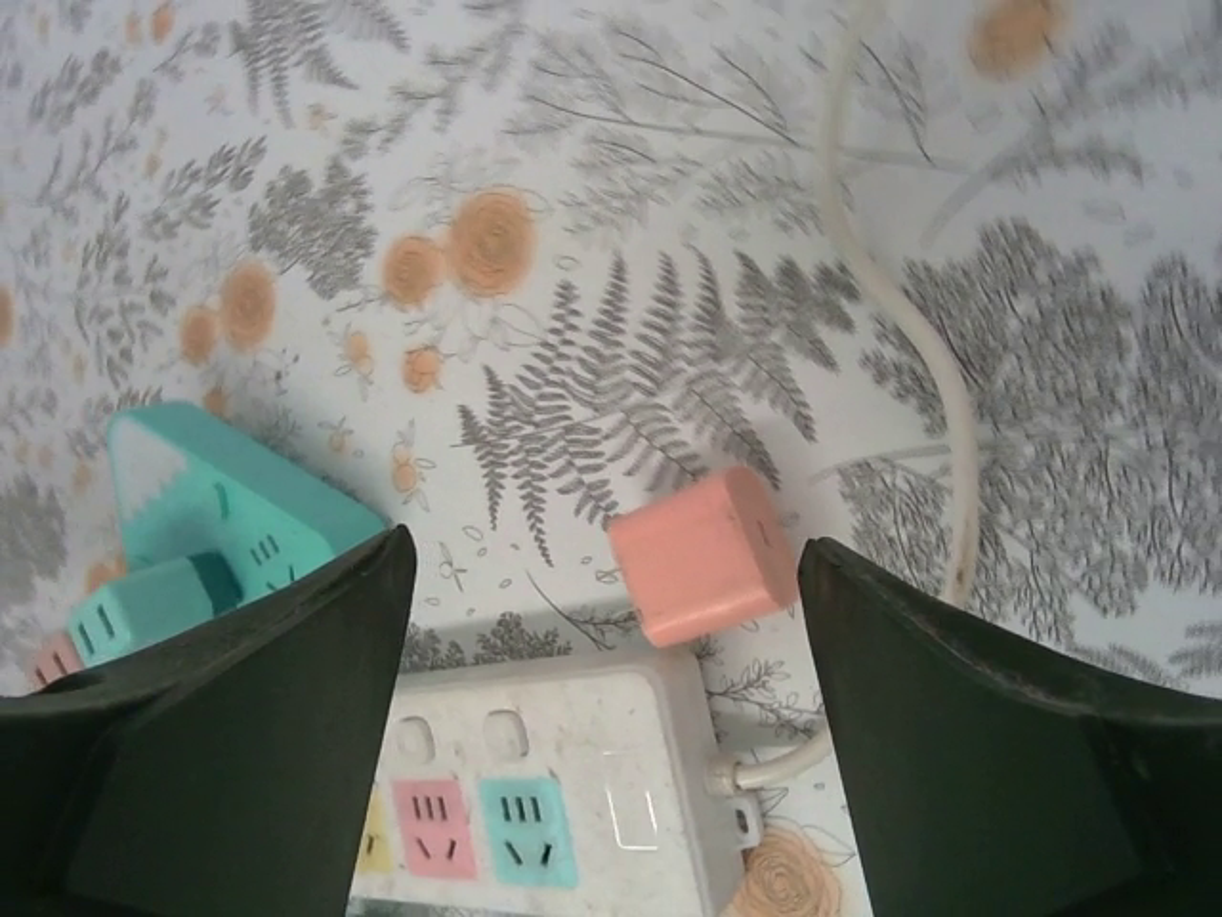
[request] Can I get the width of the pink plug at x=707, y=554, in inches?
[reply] Around 1.9 in, I'd say.
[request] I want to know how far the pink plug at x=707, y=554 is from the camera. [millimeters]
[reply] Roughly 209 mm.
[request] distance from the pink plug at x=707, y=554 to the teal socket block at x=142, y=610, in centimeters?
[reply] Straight line: 21.0 cm.
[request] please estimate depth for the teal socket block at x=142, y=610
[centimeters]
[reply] It's roughly 27.1 cm from the lens.
